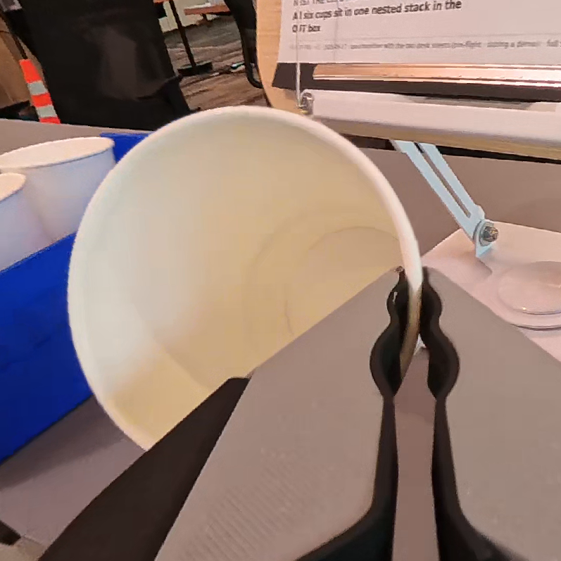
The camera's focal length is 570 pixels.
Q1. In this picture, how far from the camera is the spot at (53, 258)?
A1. 0.372m.

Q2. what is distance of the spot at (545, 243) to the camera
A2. 0.406m.

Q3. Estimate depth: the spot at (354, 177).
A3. 0.141m.

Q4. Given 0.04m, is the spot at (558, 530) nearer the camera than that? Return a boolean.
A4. False

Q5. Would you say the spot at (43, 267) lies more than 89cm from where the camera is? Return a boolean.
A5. False

